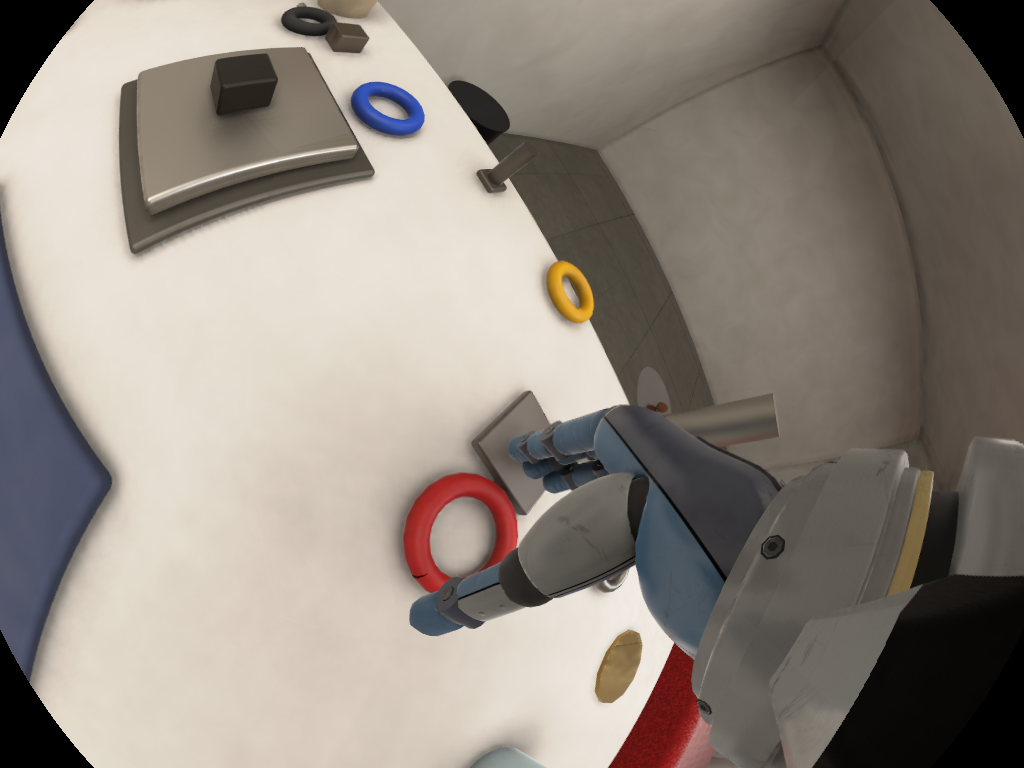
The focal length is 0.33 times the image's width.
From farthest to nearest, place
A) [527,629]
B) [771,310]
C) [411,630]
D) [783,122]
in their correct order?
[771,310] → [783,122] → [527,629] → [411,630]

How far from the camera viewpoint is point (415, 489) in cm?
19.4

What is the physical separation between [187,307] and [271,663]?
0.19 m

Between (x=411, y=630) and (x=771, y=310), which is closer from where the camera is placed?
(x=411, y=630)

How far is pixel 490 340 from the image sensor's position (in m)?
0.26

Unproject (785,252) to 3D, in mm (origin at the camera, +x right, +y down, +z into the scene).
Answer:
(2596, -1248, 2350)

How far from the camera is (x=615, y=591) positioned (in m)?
0.31

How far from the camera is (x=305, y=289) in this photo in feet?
0.55

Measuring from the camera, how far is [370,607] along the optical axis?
0.15 m

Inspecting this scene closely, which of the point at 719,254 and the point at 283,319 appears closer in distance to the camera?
the point at 283,319

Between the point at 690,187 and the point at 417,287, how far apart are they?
3489 millimetres

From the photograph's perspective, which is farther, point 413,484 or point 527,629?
point 527,629

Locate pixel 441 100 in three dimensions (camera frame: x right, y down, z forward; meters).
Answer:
(-0.079, -0.316, 0.284)

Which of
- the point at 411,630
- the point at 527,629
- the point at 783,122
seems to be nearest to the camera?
the point at 411,630

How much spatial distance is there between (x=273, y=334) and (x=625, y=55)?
2264 millimetres

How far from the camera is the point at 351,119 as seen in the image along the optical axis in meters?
0.20

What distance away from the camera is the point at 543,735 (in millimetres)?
199

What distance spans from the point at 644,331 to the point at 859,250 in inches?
97.29

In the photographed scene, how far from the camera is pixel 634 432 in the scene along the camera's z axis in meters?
0.09

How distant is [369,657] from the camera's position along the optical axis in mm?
142

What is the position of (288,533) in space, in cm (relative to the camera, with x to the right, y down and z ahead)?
(-11.4, 7.6, 13.7)

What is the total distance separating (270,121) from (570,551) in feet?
0.91

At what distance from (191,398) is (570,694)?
1.259 ft
